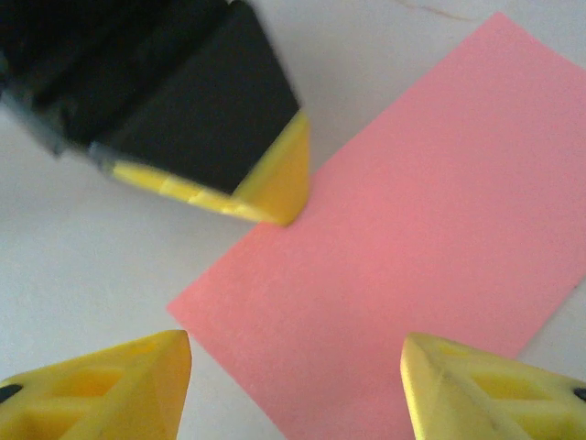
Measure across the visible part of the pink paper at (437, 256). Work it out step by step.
Actual size: about 10.9 cm
Opposite edges: (341, 150), (520, 348)
Size in pixels = sqrt((520 - 341)^2 + (348 - 150)^2) = 267 px
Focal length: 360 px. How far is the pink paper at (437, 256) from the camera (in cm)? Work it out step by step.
Depth = focal length * actual size / size in pixels = 360 * 10.9 / 267 = 14.7 cm
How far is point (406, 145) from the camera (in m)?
0.17
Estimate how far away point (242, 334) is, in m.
0.15
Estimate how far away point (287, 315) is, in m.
0.15
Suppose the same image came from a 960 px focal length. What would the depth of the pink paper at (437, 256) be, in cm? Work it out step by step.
Depth = focal length * actual size / size in pixels = 960 * 10.9 / 267 = 39.2 cm
